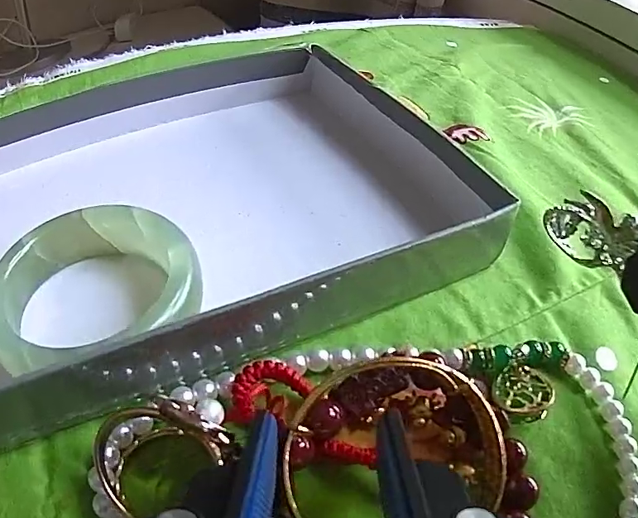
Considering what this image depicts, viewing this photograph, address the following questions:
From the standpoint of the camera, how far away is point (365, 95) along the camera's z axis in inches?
9.85

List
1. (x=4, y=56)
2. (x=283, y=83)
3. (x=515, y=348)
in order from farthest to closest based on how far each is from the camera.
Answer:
(x=4, y=56)
(x=283, y=83)
(x=515, y=348)

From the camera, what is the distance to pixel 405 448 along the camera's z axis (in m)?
0.10

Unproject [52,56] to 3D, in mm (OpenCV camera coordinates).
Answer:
(-453, -355, 740)

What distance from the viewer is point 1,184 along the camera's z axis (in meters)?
0.22

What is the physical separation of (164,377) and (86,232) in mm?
71

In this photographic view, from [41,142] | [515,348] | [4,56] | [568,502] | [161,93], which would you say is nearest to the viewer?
[568,502]

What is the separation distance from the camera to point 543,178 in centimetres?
25.2

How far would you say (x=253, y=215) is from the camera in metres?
0.21

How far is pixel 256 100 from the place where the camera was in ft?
0.93

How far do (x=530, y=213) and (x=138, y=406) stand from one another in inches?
7.25

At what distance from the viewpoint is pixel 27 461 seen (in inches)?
4.96

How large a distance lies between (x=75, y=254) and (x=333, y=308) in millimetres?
102

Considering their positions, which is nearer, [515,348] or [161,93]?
[515,348]

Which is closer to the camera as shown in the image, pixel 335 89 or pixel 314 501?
pixel 314 501

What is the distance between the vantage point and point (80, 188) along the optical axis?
0.721 feet

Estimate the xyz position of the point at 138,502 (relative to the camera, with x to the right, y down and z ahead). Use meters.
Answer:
(-0.050, 0.065, 0.121)

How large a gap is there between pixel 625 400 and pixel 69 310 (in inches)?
7.89

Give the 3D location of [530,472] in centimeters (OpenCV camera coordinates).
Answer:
(6.4, 6.3, 13.4)

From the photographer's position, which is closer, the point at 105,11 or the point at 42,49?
the point at 42,49

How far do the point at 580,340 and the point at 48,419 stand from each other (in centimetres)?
18.2

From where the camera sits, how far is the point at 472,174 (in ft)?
0.65
